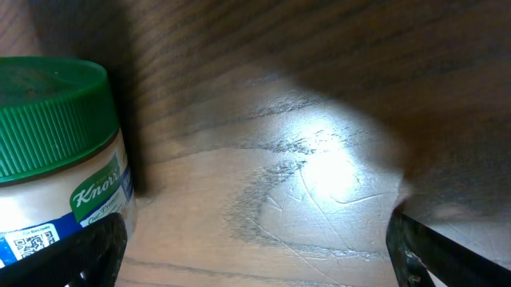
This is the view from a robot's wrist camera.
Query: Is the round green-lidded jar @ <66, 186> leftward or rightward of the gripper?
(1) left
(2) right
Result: 1
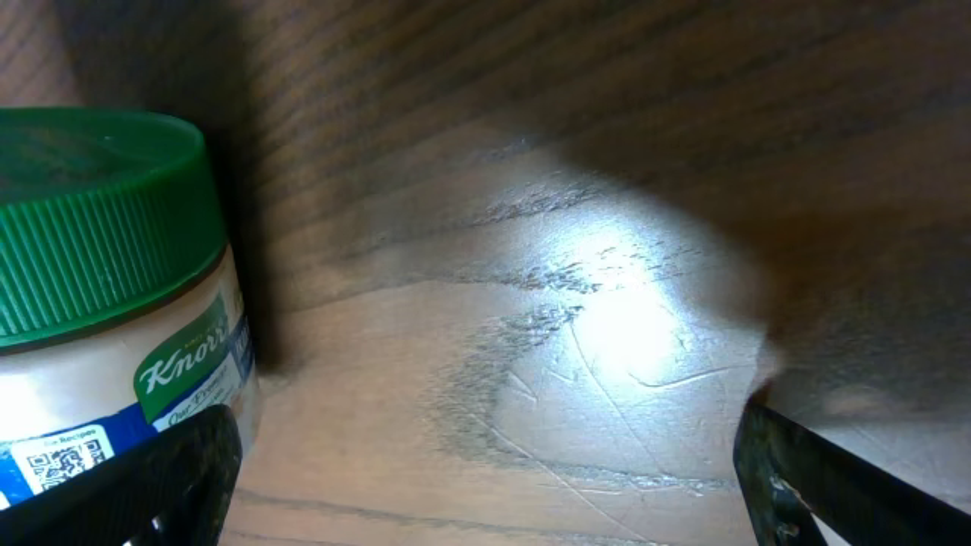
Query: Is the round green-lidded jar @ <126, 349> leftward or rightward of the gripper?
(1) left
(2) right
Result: 1
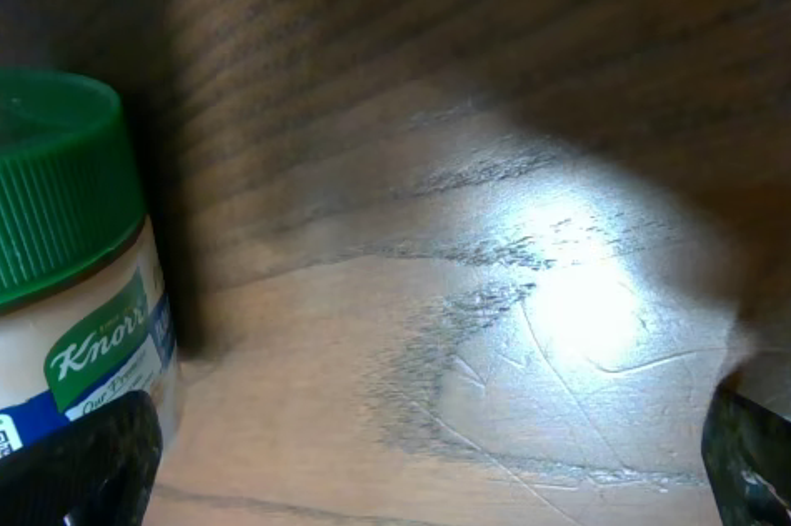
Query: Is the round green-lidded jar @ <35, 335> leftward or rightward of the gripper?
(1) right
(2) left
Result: 2
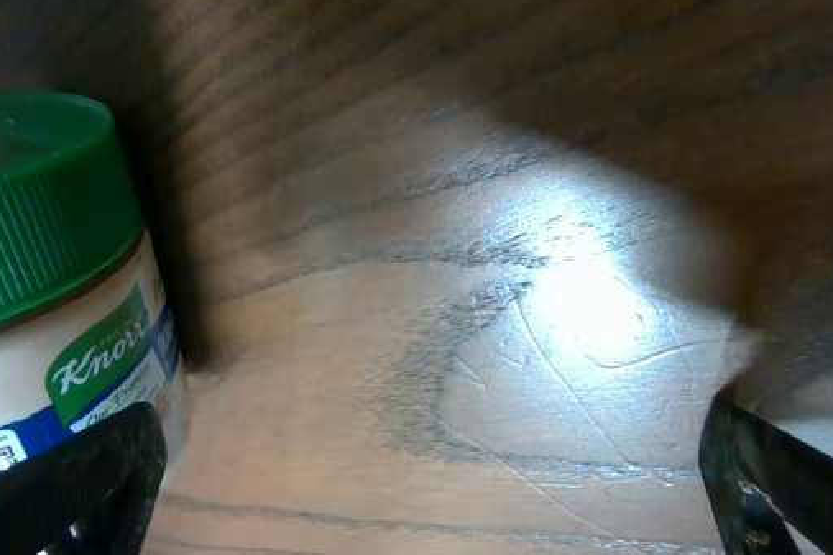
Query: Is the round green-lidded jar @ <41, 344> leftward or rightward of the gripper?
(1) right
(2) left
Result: 2
